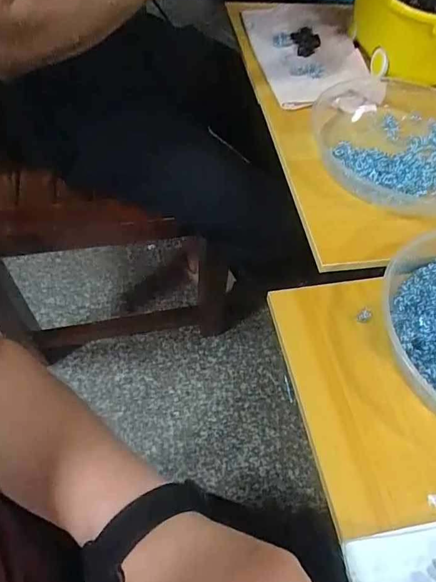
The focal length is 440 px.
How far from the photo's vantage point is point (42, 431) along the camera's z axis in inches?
11.69

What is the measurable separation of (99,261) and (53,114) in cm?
46.7

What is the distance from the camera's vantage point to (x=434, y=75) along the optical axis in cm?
60.7

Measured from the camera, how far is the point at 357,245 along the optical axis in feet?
1.511

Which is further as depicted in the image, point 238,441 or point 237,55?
point 238,441

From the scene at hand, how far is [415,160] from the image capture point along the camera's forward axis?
1.677ft

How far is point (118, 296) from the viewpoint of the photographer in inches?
40.13

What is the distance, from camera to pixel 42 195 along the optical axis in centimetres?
65.3

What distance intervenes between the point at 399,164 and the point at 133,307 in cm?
67.5

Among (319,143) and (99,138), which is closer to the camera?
(319,143)

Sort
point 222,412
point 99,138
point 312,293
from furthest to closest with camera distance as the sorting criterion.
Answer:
point 222,412
point 99,138
point 312,293

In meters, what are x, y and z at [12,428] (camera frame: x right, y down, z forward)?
(-0.135, 0.091, 0.301)

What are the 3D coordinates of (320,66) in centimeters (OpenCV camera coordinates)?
(15.3, -33.5, 64.6)

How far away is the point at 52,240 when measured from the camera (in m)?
0.618

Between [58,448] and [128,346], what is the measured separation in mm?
657

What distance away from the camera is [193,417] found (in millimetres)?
877

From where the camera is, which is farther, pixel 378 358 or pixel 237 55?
pixel 237 55

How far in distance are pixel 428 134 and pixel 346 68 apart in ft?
0.588

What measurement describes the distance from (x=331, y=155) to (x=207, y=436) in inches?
22.76

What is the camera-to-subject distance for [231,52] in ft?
2.336

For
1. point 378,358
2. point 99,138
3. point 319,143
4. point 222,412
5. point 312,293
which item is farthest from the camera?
point 222,412

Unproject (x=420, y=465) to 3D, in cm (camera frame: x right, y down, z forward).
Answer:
(15.9, 13.7, 33.6)

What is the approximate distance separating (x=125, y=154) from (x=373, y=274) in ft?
1.410
